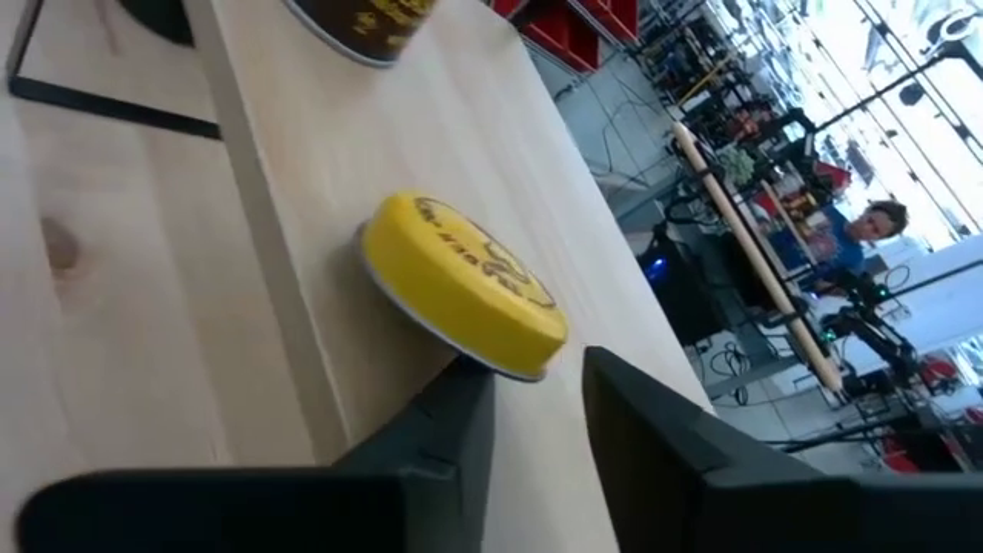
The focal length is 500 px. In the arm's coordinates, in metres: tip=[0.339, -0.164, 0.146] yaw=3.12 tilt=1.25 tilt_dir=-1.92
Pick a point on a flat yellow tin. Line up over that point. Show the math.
Flat yellow tin: pixel (460, 300)
Spot straight below the gripper: (510, 382)
Offset right in the image ≈ -0.027 m
Offset up in the image ≈ -0.001 m
Image right, in the arm's axes = (cos(yaw), sin(yaw)) = (cos(3.12), sin(3.12)) = (-1.000, 0.022)
Image up, in the arm's axes = (-sin(yaw), cos(yaw)) = (-0.022, -1.000)
Move = offset right × image right + offset up × image up = -0.027 × (-1.000, 0.022) + (-0.001) × (-0.022, -1.000) = (0.027, 0.000) m
Goal = tip + move = (0.339, -0.164) + (0.027, 0.000) = (0.366, -0.164) m
Distance to move = √(0.027² + 0.000²) = 0.027 m
Lined up already (within 0.02 m)? 0.027 ≥ 0.02, so no
